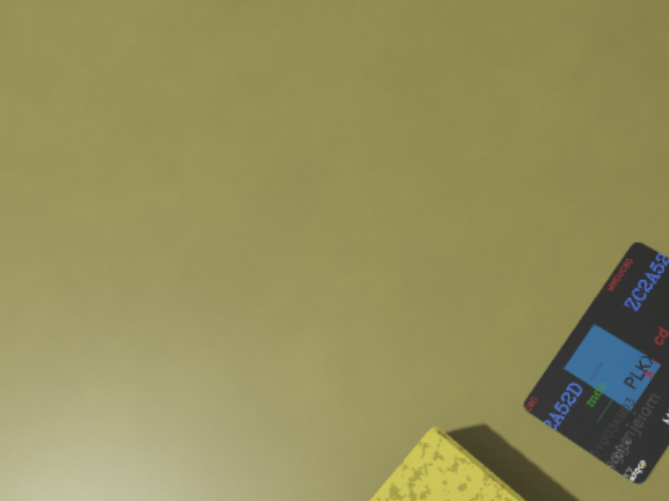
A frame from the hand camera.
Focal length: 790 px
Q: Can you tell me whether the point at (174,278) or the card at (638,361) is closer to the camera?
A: card at (638,361)
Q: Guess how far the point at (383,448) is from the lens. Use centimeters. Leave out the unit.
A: 33.2
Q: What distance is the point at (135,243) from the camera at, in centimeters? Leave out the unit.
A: 38.3
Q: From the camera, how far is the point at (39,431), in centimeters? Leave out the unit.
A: 36.3
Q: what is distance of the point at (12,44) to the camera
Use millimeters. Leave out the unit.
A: 435
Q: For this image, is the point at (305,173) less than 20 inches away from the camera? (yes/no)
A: yes
